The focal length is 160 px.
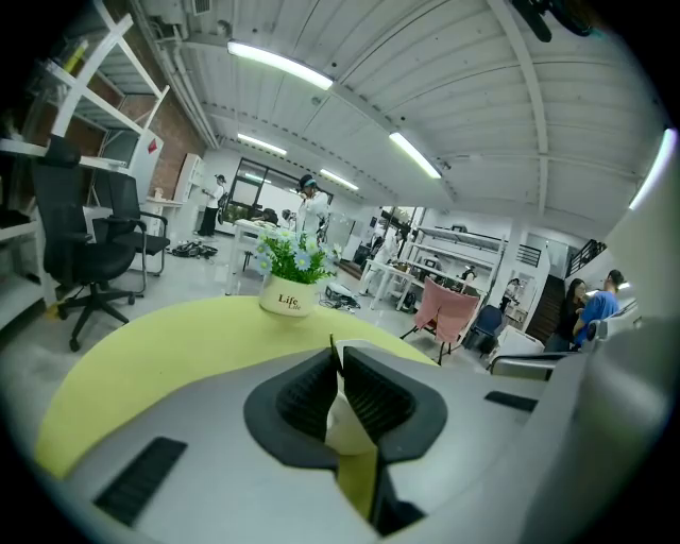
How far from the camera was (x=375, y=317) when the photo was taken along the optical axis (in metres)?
2.58

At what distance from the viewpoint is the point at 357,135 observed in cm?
274.7

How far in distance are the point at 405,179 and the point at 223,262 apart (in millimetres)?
4710

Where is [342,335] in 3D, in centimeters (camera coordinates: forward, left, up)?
(37.1, -0.7, -15.9)

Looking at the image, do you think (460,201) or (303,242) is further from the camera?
(460,201)

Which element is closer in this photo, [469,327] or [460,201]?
[469,327]

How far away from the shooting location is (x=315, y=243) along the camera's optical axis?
0.31 metres

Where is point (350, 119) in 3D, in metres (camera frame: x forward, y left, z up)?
(2.323, -0.191, 2.758)

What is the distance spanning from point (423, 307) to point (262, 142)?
501.6cm

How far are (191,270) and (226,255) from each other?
1165mm

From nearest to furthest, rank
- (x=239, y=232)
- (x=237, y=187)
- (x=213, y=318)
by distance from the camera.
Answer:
(x=213, y=318), (x=239, y=232), (x=237, y=187)

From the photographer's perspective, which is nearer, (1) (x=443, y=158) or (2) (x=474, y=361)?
(2) (x=474, y=361)

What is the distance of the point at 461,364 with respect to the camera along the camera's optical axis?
1.79 meters

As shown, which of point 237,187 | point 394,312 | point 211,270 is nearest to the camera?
point 211,270

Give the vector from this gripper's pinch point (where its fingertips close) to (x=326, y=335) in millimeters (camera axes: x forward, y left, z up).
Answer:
(239, 37, -96)

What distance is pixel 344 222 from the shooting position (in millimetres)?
5594

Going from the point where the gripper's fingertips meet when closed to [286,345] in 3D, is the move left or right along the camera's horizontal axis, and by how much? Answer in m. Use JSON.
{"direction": "left", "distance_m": 0.104}

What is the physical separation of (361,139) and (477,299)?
353.9cm

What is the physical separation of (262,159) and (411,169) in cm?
462.8

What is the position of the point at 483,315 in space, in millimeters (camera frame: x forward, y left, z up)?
(2450, -2797, -888)

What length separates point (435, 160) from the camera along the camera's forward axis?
8.458 feet

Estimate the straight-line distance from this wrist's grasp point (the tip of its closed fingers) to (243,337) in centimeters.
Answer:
22.3

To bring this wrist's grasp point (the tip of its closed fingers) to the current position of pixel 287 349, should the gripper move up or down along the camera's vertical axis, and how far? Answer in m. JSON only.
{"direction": "down", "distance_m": 0.087}

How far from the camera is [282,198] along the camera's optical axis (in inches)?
196.68

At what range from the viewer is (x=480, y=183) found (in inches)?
98.49

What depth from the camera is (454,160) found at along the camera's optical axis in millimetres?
2326

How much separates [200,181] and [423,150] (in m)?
5.85
